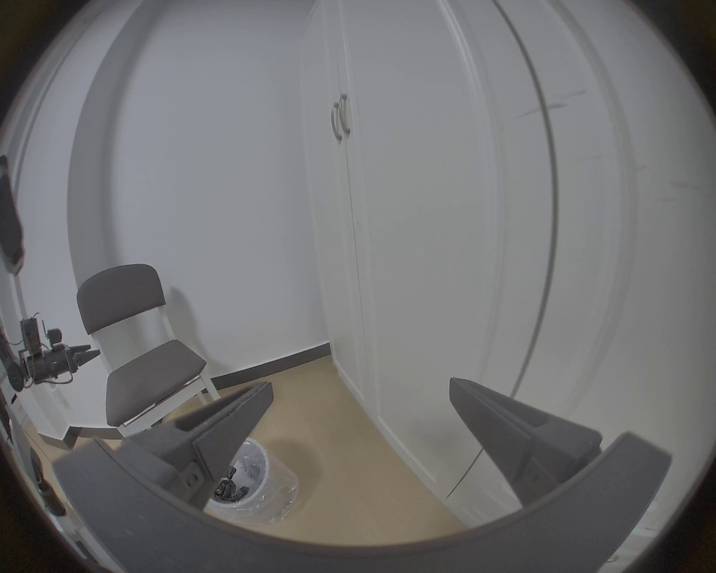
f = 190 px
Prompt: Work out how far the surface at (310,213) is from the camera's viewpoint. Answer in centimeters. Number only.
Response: 96.1

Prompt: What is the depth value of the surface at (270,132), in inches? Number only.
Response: 29.7

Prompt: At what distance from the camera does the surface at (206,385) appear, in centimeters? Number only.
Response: 50.1

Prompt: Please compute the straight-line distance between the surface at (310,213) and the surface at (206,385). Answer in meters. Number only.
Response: 0.893

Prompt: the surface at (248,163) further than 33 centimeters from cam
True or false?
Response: True

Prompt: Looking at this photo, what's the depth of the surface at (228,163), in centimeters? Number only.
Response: 70.8

